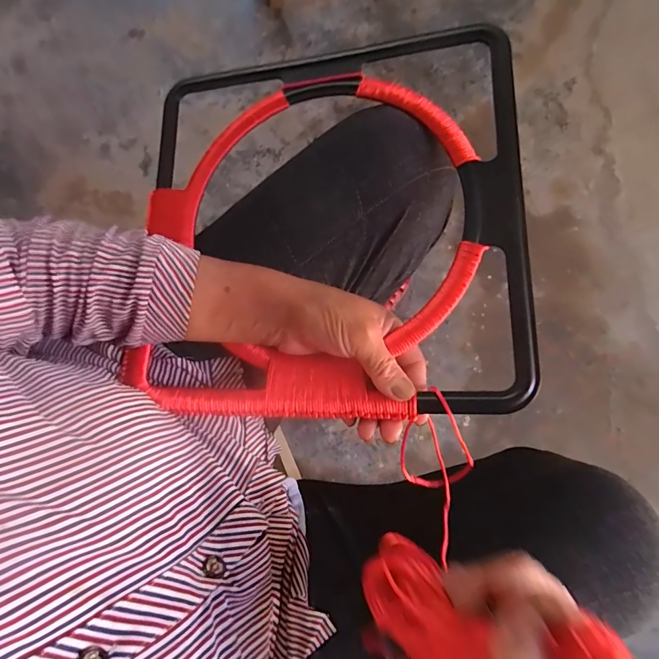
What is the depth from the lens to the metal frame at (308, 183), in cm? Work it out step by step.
Edge pixels: (124, 353), (539, 350)
True span parallel to the image plane ≈ 35.7 cm
Span in the image = √((539 − 124)² + (353 − 350)²) = 415 px
Focal length ≈ 390 px
Depth = focal length × true span ÷ span in the image = 390 × 35.7 ÷ 415 = 33.5 cm
